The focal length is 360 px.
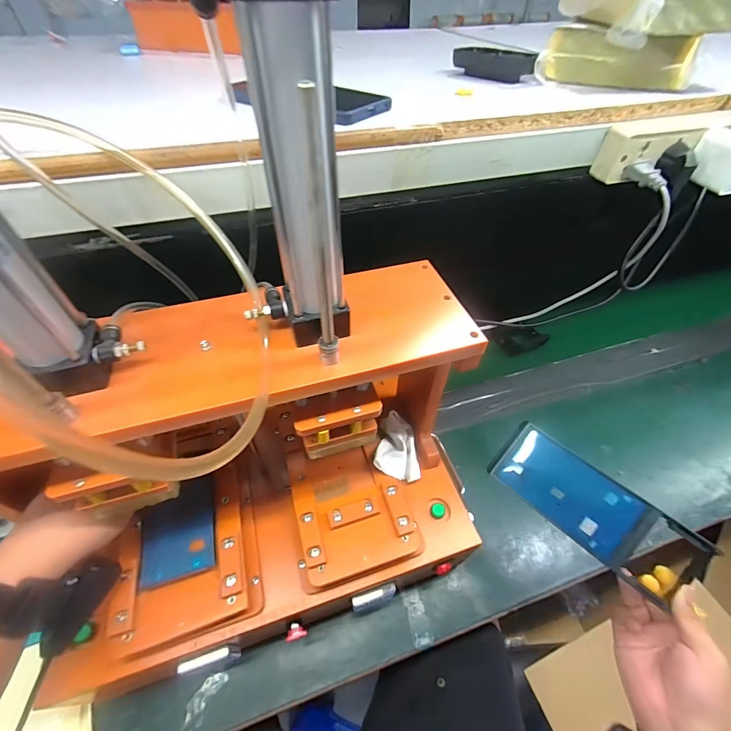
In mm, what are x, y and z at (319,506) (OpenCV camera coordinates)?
(-51, 154, 391)

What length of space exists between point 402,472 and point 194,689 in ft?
1.13

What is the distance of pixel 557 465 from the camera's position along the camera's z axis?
1.291ft

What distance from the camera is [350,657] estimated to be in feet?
1.42

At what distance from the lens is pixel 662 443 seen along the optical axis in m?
0.63

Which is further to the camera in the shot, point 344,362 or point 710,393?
point 710,393

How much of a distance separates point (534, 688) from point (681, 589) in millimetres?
434

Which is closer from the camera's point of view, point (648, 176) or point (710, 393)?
point (648, 176)

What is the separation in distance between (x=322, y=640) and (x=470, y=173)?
576 millimetres

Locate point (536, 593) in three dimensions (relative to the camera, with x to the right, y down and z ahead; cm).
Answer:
(23.2, 31.0, 48.4)

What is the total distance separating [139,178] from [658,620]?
0.65m

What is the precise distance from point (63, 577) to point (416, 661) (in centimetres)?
45.7

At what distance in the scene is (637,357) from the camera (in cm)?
78.5

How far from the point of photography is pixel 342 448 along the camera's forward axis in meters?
0.33

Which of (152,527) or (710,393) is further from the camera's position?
(710,393)

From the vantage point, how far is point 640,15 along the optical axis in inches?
14.18

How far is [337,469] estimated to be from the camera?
1.415 feet

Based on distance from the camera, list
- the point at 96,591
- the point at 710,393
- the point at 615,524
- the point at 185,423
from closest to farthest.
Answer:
the point at 185,423 → the point at 96,591 → the point at 615,524 → the point at 710,393

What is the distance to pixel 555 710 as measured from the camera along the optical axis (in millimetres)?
592

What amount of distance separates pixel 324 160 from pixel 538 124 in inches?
11.86

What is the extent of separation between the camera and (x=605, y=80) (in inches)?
17.82

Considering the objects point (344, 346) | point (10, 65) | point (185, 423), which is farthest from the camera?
point (10, 65)

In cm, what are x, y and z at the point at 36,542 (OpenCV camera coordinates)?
(-26.2, 14.1, 28.4)
